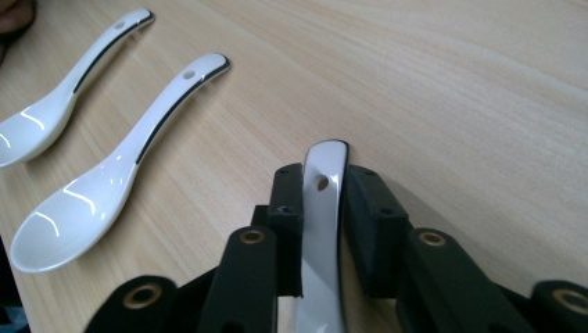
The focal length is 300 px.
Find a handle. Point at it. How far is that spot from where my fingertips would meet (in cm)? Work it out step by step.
Where the fingertips would meet: at (317, 189), depth ≈ 11.2 cm
Handle: at (212, 63), depth ≈ 15.1 cm
Ahead = object depth - fingertip depth = 15.1 - 11.2 = 3.9 cm
Right of the fingertips ≈ -4.9 cm
Down from the fingertips ≈ -6.1 cm
Straight-line distance = √(ahead² + right² + down²) = √(3.9² + (-4.9)² + (-6.1)²) = 8.7 cm
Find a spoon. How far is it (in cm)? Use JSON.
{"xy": [65, 225], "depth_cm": 14.0}
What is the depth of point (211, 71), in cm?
14.8
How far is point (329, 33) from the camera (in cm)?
13.9
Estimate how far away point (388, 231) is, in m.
0.070
